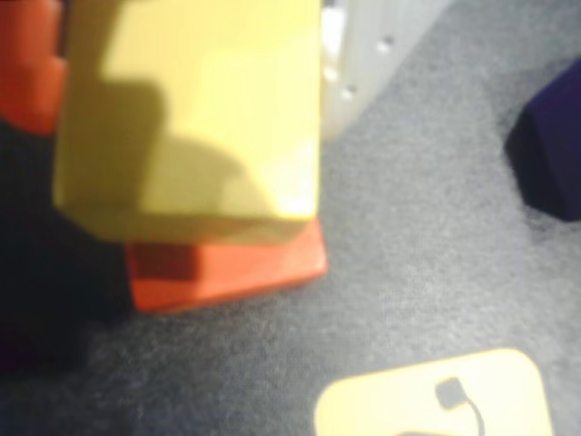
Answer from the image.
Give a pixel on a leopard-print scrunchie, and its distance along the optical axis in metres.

leopard-print scrunchie not visible

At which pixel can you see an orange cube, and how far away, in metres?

(227, 268), 0.033 metres

